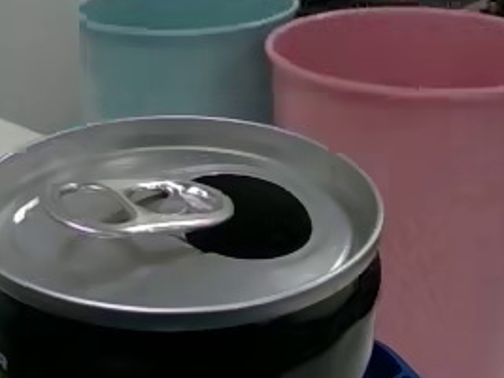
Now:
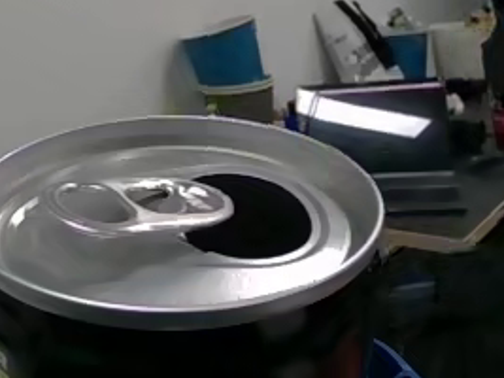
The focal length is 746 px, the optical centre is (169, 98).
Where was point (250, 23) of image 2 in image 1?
out of view
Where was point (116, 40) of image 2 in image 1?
out of view
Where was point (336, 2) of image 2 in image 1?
out of view
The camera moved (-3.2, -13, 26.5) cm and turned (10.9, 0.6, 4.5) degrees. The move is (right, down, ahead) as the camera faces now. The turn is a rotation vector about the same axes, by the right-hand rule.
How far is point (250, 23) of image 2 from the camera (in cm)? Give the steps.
Same point in image 1: out of view, so can't triangulate
Depth by eye ~ 187.9 cm
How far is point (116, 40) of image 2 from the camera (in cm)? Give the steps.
Same point in image 1: out of view, so can't triangulate
Depth by eye ~ 178.7 cm
